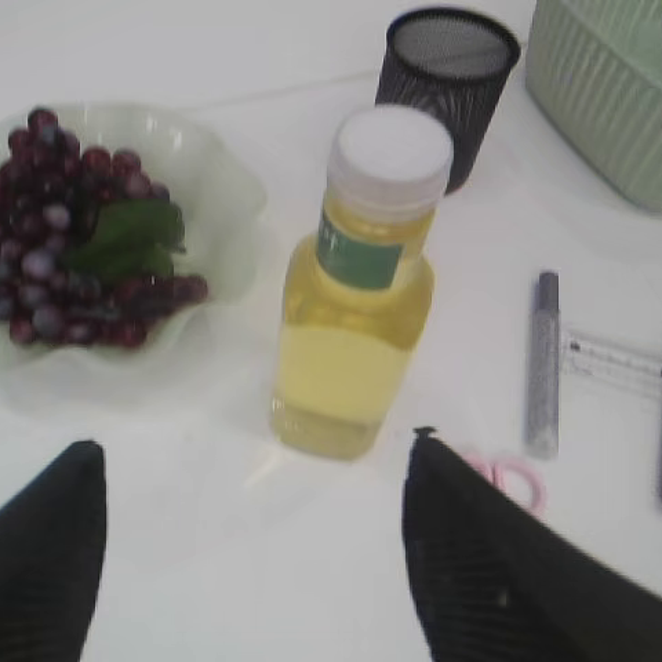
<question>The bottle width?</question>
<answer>~2.3 inches</answer>
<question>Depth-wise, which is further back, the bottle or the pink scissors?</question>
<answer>the pink scissors</answer>
